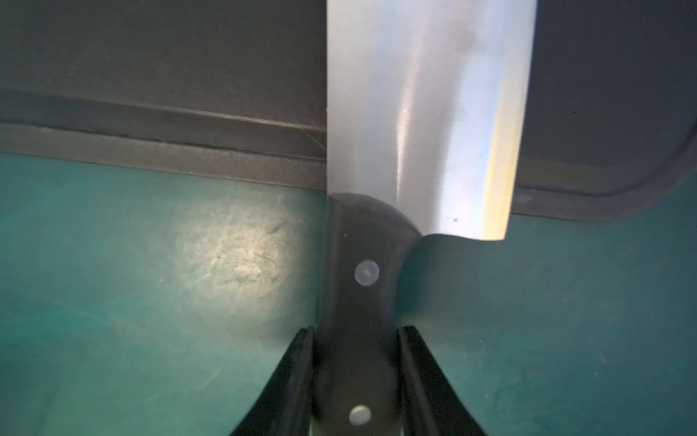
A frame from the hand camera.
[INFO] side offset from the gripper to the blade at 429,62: right by 0.8 inches
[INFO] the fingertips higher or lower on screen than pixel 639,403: higher
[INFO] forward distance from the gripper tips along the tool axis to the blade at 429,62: 1.0 inches
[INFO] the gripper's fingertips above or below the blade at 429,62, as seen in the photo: below
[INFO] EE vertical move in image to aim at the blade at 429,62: up
